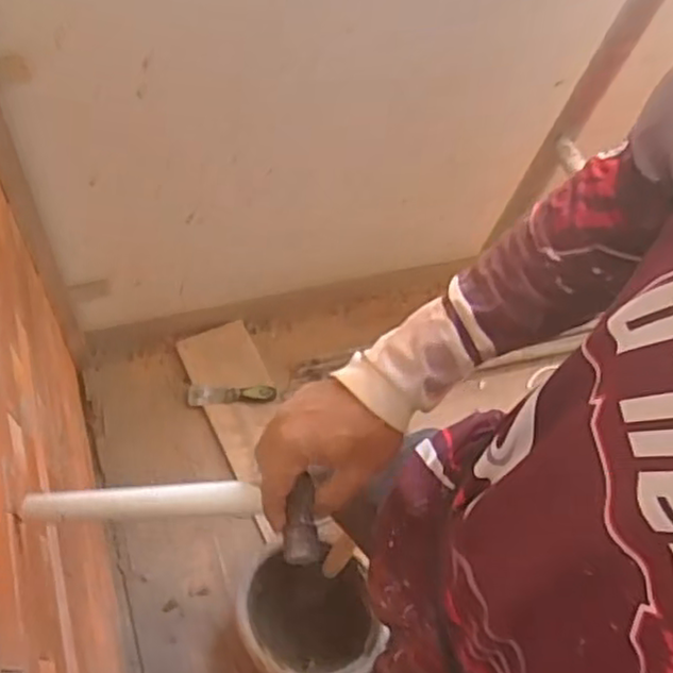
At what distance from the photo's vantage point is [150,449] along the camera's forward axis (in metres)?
1.44

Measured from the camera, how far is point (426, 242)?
155.6 cm

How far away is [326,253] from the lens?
146.1cm

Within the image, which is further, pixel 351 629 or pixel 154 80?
pixel 351 629

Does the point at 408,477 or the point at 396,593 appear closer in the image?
the point at 396,593

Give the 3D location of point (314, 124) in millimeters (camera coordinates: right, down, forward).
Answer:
(-41, -320, 1116)

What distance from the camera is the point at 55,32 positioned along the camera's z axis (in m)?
0.82

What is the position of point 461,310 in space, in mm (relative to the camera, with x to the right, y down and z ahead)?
(79, -15, 481)

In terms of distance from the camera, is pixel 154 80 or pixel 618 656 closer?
pixel 618 656

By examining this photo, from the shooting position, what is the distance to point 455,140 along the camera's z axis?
1261 millimetres

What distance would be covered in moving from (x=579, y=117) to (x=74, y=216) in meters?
0.77

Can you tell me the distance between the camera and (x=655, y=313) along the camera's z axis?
0.939 ft

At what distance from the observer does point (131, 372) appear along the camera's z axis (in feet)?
4.78

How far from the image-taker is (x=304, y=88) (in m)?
1.05

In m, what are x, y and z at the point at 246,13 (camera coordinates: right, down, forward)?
(-0.119, -0.405, 0.921)

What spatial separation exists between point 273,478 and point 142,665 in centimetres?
90.6

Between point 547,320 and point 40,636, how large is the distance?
476mm

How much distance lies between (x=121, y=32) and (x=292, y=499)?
638 mm

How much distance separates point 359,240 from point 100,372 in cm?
60.6

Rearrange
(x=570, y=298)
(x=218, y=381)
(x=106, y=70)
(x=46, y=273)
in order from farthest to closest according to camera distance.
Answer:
(x=218, y=381), (x=46, y=273), (x=106, y=70), (x=570, y=298)

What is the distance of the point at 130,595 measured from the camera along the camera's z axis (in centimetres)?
123.8

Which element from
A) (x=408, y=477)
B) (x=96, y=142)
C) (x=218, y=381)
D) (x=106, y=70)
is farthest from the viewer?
(x=218, y=381)

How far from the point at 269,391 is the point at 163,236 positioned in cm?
42.3
